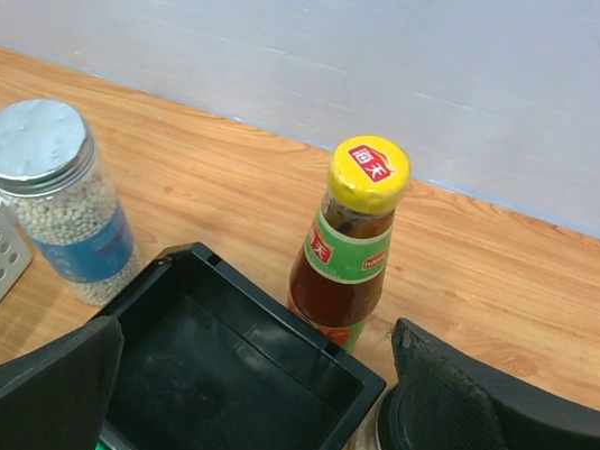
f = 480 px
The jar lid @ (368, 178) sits 7.8 centimetres from the gripper's fingertips.
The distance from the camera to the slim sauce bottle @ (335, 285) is 24.0 centimetres.
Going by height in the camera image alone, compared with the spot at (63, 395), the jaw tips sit higher.
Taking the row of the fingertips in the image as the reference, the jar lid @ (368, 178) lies above it.
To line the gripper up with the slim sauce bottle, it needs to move 3.8 centimetres to the right.
